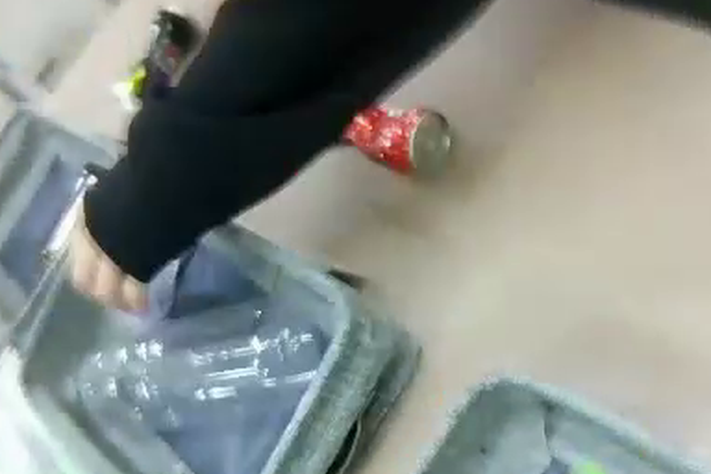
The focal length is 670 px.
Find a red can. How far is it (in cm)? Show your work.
Location: (400, 141)
Edges: (392, 171), (403, 109)
Size in pixels = √((403 − 392)² + (171 − 109)²) = 63 px
Actual size ≈ 5.0 cm
Distance = focal length × actual size / size in pixels = 670 × 5.0 / 63 = 53.2 cm
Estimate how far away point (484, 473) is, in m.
0.411
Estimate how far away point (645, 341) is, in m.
0.409
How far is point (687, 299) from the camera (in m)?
0.405
